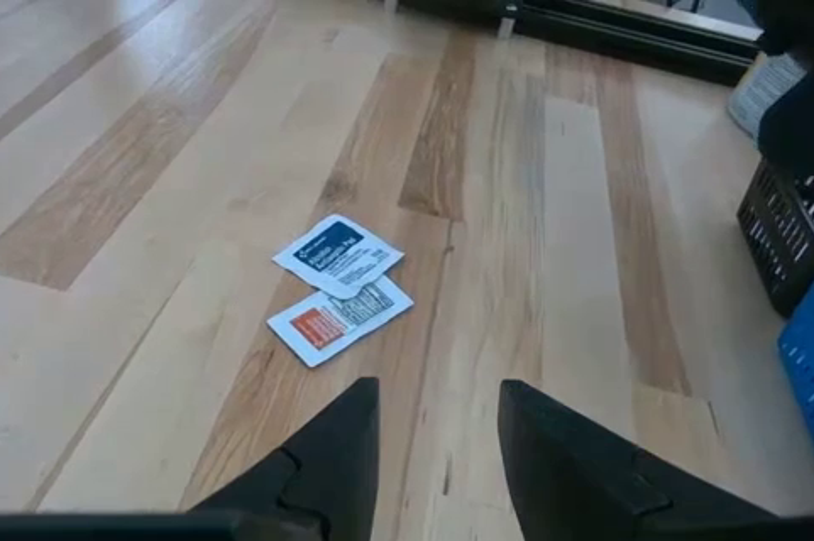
### How much reach is still needed along the approach axis to get level with the black bin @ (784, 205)?
Roughly 0.212 metres ahead of the tips.

### Is the black bin sitting left or right of the fingertips?
Hmm, right.

### Am I to the right of the blue-marked packet @ (341, 256), meaning I should slide left? True or false?
true

### how far ahead of the gripper tips is the blue-marked packet @ (341, 256) along its axis
The blue-marked packet @ (341, 256) is 0.180 metres ahead.

